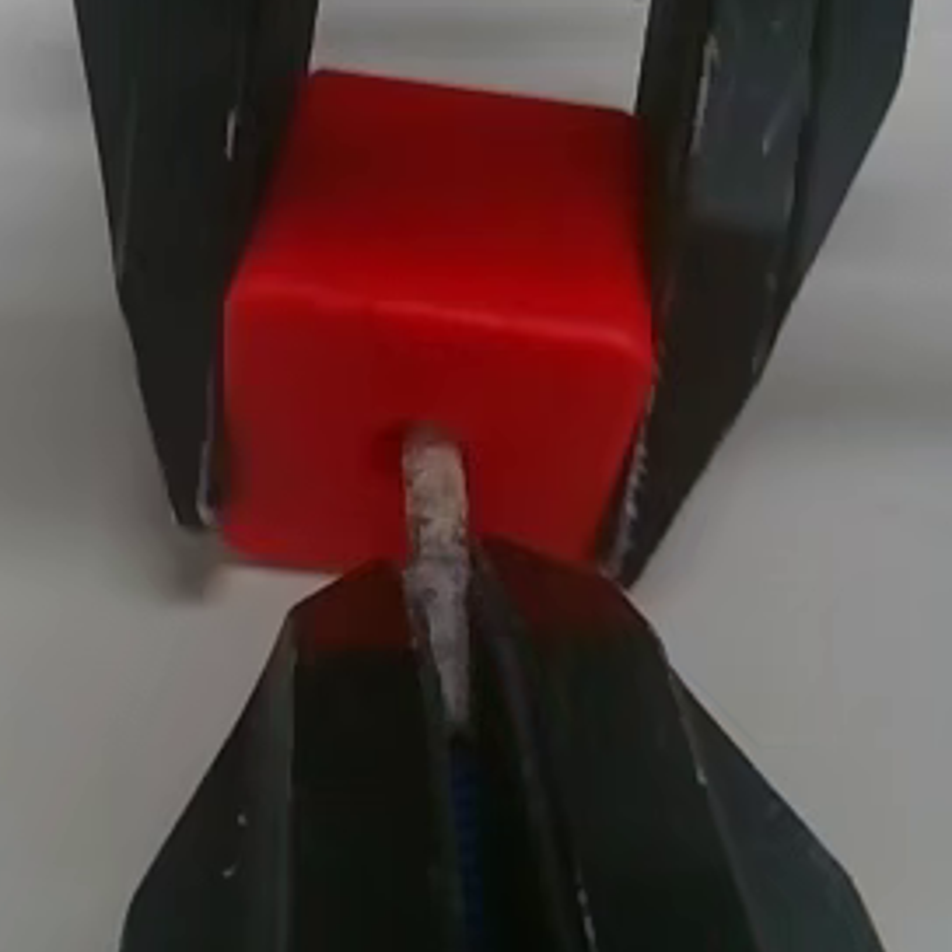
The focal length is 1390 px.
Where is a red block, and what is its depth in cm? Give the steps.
Position in the image: (442, 274)
Edge pixels: (225, 322), (649, 322)
Apparent span = 649 − 225 = 424 px
True span ≈ 2.9 cm
Depth = focal length × true span / apparent span = 1390 × 2.9 / 424 = 9.5 cm
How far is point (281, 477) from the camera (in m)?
0.11
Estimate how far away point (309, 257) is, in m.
0.10
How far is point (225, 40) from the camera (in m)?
0.10
